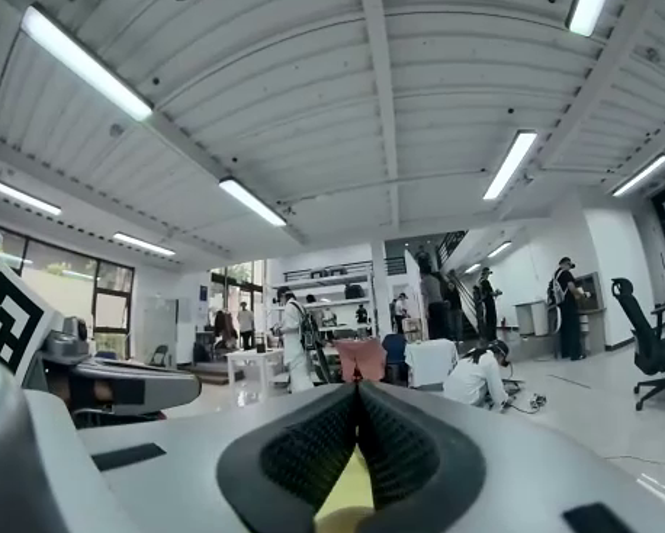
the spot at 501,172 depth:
199.9 centimetres.
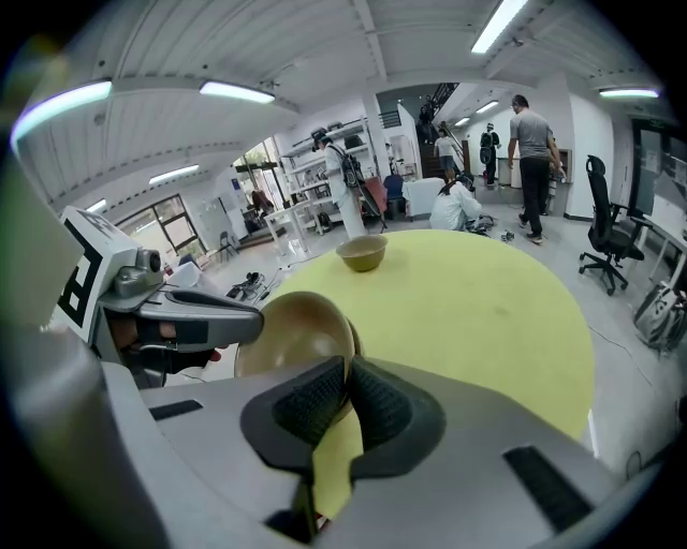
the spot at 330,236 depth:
316.2 centimetres.
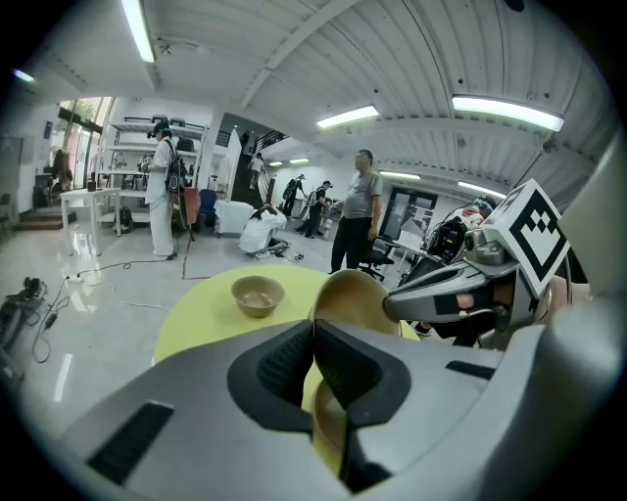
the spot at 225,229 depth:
251.3 centimetres.
